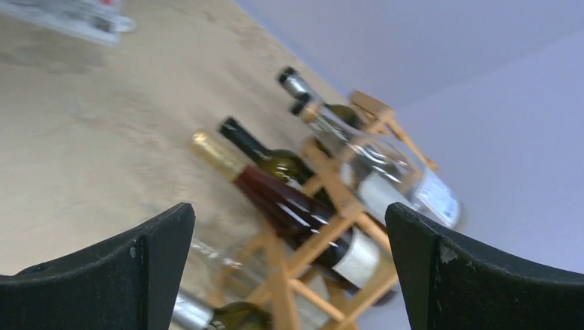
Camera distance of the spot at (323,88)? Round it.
Close to 72 cm.
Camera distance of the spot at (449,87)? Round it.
Close to 68 cm.
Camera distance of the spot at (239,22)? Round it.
Close to 61 cm.
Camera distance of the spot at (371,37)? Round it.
Close to 62 cm.
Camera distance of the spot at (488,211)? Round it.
Close to 49 cm.
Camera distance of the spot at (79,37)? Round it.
Close to 43 cm.
